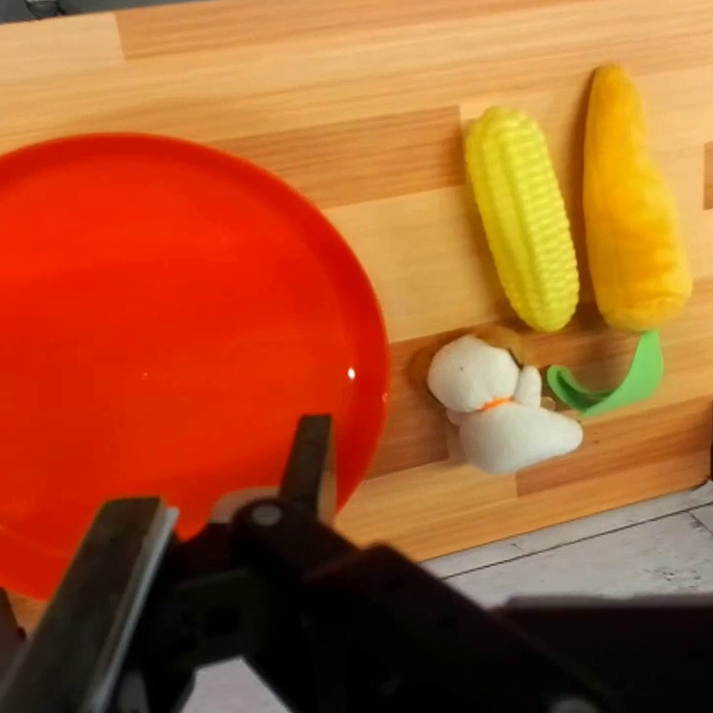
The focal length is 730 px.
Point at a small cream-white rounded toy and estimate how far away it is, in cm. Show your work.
Pixel: (487, 389)
Edges: (466, 334), (534, 463)
Size in the image = sqrt((534 - 466)^2 + (463 - 334)^2) = 146 px
True size: about 6.2 cm
Distance = focal length * true size / size in the image = 730 * 6.2 / 146 = 31.0 cm
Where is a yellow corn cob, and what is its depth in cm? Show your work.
Pixel: (505, 147)
Edges: (491, 107), (557, 329)
Size in the image = sqrt((557 - 491)^2 + (329 - 107)^2) = 232 px
True size: about 9.0 cm
Distance = focal length * true size / size in the image = 730 * 9.0 / 232 = 28.3 cm
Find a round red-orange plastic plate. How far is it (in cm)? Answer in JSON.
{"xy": [118, 310], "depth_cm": 27.5}
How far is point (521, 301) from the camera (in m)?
0.294
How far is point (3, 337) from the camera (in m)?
0.269
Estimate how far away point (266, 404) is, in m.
0.300
